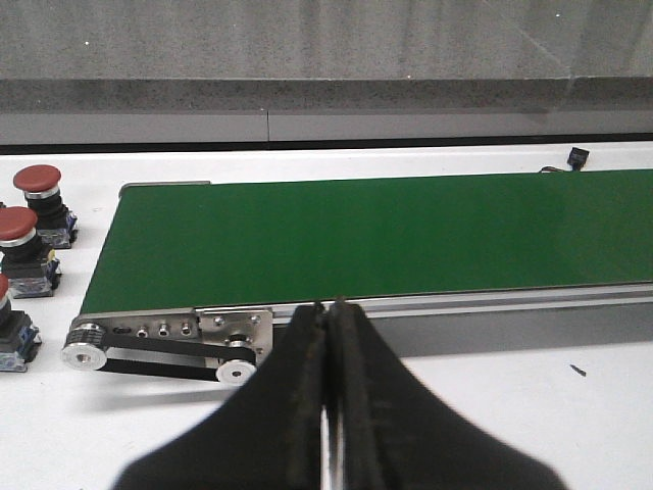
From the camera, how far is point 153,296? Answer in cm. Digits only.
34.6
Depth reading at point 259,277? Answer in cm. Digits only.
36.5
Distance of point 545,435 from the lens? Answer in cm. Digits only.
35.3
Distance between point 192,188 and point 561,247 please
Answer in cm. Digits only.
31.6
Would you say point 496,289 is behind point 299,317, depth-wise, from the camera's view? True or false?
true
How far from the camera would you say point 192,188 is? Answer in cm. Digits only.
44.9
distance from camera to point 561,247? Answer in cm. Digits only.
40.2
